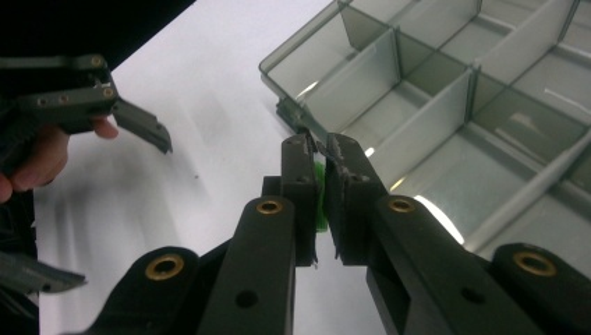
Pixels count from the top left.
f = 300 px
From the look of it, the spot at pixel (463,52) is 18.1 centimetres from the camera.
Of the spot at pixel (577,204) and the spot at pixel (180,205), the one nearer the lens is the spot at pixel (577,204).
The camera sees the spot at pixel (406,172) at a depth of 16.1 centimetres.
